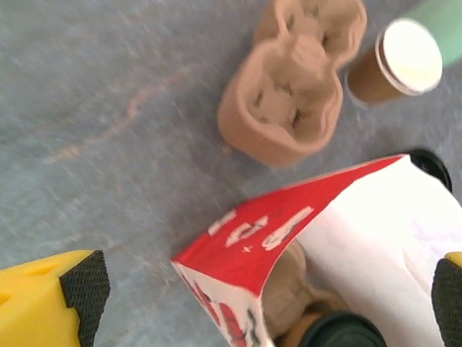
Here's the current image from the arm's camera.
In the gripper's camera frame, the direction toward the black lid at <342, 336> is down.
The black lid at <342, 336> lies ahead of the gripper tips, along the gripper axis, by 14.4 cm.
